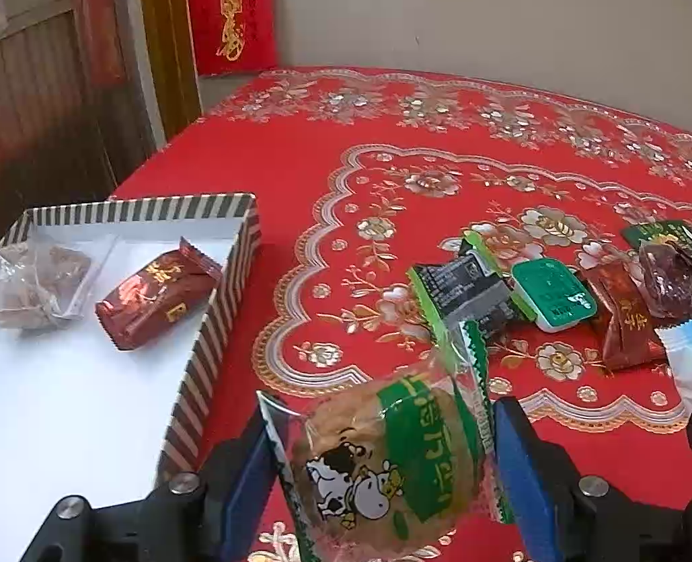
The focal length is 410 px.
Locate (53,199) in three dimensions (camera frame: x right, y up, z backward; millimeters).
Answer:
(-427, 122, -482)

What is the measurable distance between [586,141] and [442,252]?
0.314 metres

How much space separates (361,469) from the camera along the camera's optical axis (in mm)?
88

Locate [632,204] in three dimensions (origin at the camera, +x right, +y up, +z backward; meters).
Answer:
(0.279, 0.080, -0.331)

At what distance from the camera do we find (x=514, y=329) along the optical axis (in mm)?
226

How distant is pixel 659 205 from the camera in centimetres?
33.3

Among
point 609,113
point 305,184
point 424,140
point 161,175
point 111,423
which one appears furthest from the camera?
point 609,113

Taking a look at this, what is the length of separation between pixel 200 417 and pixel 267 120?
0.375 meters

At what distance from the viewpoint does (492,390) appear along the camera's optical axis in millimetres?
198

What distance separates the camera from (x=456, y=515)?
98 millimetres

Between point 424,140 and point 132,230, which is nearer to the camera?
point 132,230

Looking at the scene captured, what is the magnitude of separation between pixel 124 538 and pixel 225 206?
230 mm

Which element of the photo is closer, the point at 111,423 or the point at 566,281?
the point at 111,423

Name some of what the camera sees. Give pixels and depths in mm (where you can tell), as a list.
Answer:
- clear bag [25, 283]
- red packet [157, 300]: 216 mm

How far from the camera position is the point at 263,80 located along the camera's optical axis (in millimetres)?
585

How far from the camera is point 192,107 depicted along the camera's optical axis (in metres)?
0.709

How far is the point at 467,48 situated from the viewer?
565 millimetres

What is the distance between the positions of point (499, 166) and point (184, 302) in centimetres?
30.5
